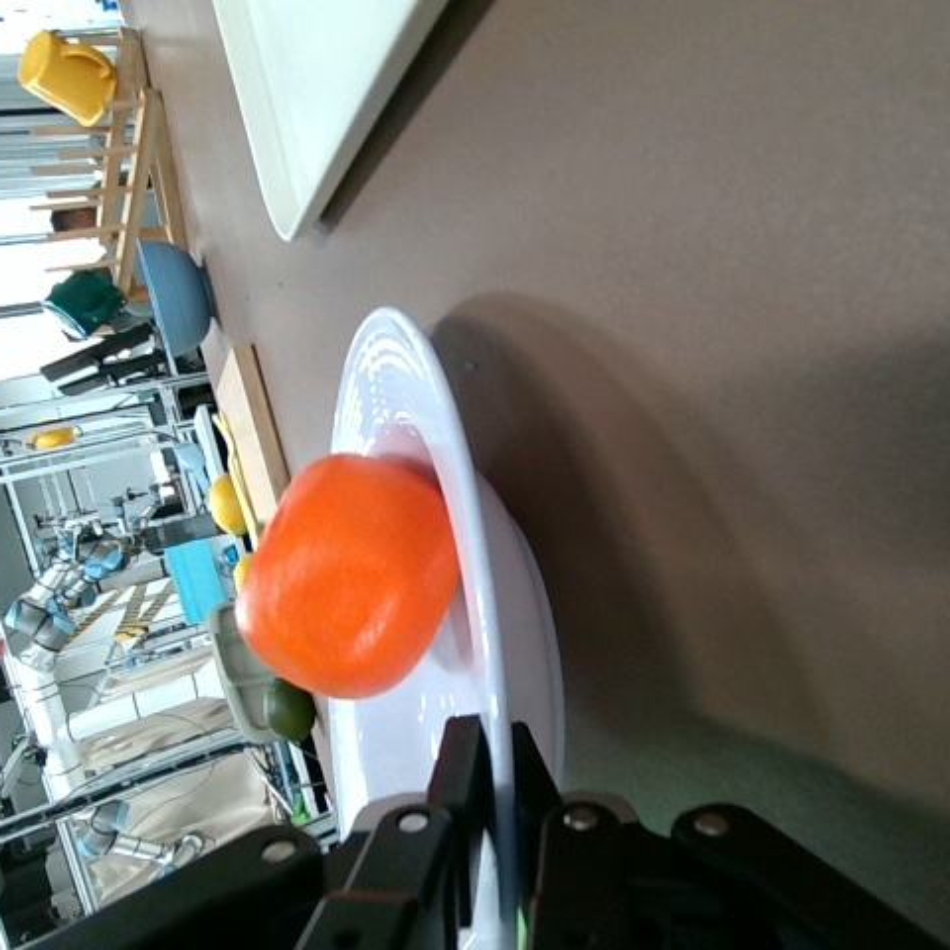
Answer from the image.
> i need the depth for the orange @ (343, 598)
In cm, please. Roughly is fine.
20 cm.
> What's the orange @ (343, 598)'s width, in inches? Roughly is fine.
2 in.
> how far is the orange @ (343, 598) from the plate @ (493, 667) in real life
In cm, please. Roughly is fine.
8 cm.
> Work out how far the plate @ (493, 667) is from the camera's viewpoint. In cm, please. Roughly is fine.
13 cm.
